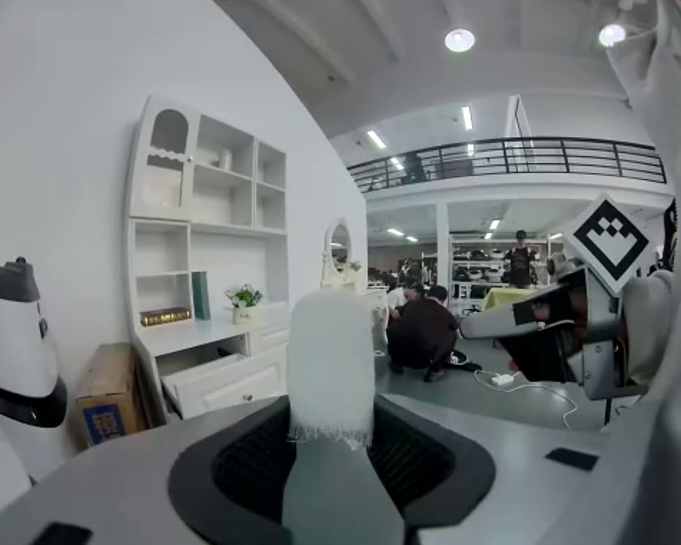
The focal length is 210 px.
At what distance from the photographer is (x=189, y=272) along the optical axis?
937 mm

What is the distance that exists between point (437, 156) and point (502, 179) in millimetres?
1496

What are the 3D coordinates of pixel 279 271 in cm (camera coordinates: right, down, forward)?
(-45.3, -1.4, 157.4)

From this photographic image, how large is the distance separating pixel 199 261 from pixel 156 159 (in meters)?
0.64

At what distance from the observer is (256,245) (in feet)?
5.20

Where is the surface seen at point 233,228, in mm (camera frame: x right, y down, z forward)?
(-621, -269, 1181)

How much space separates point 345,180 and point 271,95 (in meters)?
1.38

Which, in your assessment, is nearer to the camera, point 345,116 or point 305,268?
point 305,268

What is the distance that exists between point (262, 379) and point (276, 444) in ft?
2.08

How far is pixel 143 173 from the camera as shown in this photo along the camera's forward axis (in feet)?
2.38

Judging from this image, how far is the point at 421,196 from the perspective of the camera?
14.961ft

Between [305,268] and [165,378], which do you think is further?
[305,268]

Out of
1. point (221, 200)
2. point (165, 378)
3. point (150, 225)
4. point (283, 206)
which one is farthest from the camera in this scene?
point (283, 206)

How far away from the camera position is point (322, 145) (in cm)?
233.6

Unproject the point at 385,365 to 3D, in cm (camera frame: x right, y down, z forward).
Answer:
(48.9, 98.9, 215.6)

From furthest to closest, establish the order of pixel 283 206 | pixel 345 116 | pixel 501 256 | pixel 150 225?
1. pixel 345 116
2. pixel 501 256
3. pixel 283 206
4. pixel 150 225

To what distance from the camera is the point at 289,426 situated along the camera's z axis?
86 mm

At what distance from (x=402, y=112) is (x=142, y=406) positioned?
5936 mm

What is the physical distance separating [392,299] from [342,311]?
116.02 inches

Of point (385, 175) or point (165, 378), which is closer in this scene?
point (165, 378)

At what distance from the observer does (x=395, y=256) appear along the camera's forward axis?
202.56 inches

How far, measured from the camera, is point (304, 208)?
80.51 inches

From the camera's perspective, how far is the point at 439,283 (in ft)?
13.94
